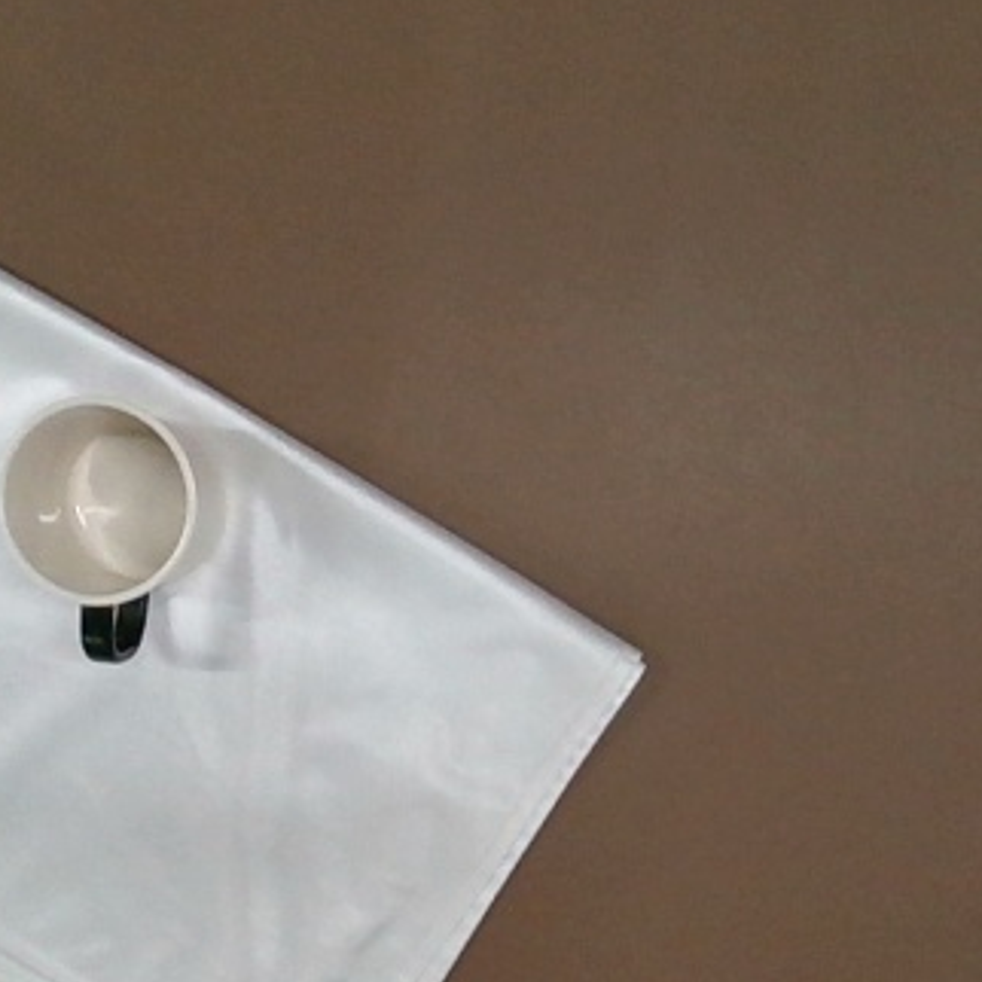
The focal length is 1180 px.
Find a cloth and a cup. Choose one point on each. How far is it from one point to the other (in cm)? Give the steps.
Cloth: at (205, 861), depth ~ 64.6 cm
Cup: at (96, 492), depth ~ 62.8 cm
Gap in the image plane ~ 20.7 cm
Depth gap = 64.6 - 62.8 = 1.8 cm
Straight-line distance = sqrt(gap in the image plane**2 + depth gap**2) = sqrt(20.7**2 + 1.8**2) = 20.8 cm
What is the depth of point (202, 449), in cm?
62.3
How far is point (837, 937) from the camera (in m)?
0.639
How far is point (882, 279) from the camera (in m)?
0.600
